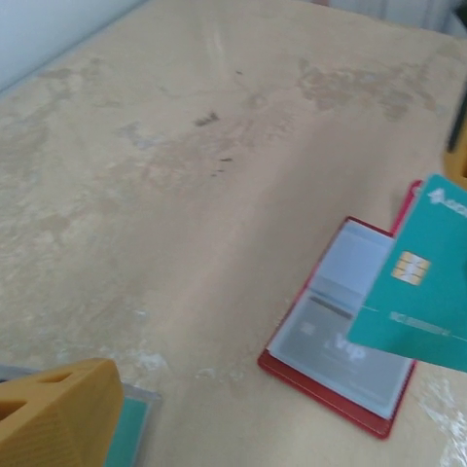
**Question:** Using the wrist camera's axes, express the position of the teal card at (441, 297) relative to the card holder at (320, 325) as left/right, up/down and forward/back distances.
A) left by 1 in, then down by 2 in, then back by 7 in
B) right by 1 in, then down by 2 in, then back by 7 in
C) right by 1 in, then up by 2 in, then back by 7 in
D) left by 1 in, then up by 2 in, then back by 7 in
**Answer:** C

**Question:** Which direction, right or left, gets the gold chip at (412, 268) over to the card holder at (320, 325)?
A) left
B) right
**Answer:** A

**Question:** If the card holder at (320, 325) is the reference, is the gold chip at (412, 268) closer to the camera or farther away?
A) closer
B) farther
**Answer:** A

**Question:** To decrease the distance from the gold chip at (412, 268), which vertical direction in the image should the gripper take?
A) up
B) down
**Answer:** A

